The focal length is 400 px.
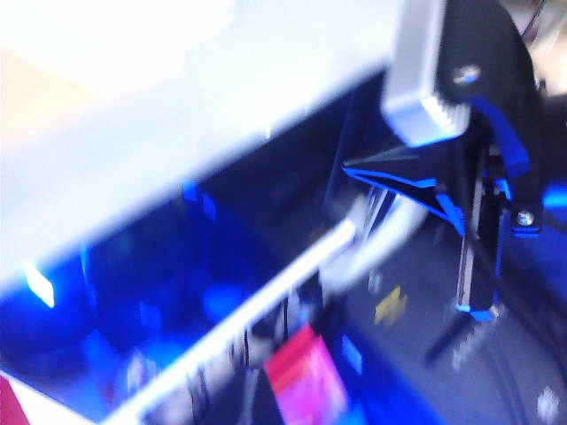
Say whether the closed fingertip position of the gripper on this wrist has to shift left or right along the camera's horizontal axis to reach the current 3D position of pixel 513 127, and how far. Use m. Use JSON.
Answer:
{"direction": "right", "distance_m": 0.099}

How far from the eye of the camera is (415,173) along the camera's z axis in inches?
8.41

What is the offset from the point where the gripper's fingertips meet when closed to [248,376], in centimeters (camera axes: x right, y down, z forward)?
(0.0, -0.2, -0.7)

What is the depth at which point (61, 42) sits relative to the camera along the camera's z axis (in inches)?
10.05

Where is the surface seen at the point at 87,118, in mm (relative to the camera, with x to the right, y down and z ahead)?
(-114, -53, 226)

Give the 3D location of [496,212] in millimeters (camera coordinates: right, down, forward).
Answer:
(101, -1, 199)

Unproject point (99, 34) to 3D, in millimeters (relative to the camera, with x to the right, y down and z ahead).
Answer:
(-125, -117, 264)

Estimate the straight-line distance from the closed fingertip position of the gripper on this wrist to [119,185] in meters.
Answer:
0.146

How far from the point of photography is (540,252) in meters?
0.691

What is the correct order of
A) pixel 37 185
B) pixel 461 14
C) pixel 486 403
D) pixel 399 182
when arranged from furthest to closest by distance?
pixel 486 403 → pixel 399 182 → pixel 37 185 → pixel 461 14

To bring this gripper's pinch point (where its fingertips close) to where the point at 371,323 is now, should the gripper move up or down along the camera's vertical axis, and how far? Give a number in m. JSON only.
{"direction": "down", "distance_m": 0.155}

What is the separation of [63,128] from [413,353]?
63.3 cm

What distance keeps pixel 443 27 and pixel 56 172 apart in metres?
0.189

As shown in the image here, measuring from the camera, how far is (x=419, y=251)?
790 mm

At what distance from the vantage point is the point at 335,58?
0.940 ft

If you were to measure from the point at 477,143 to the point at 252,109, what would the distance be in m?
0.129

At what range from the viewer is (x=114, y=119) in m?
0.228

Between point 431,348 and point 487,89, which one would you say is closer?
point 487,89

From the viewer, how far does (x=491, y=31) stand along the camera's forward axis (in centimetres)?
14.8

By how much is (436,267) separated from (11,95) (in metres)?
0.720

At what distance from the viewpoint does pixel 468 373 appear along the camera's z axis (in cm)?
66.6

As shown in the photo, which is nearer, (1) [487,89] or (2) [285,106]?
(1) [487,89]

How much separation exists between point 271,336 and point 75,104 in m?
0.517

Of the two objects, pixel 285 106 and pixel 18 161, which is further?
pixel 285 106

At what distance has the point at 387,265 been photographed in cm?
76.8

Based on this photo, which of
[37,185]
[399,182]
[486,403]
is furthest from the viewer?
[486,403]

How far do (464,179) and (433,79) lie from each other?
0.222 feet
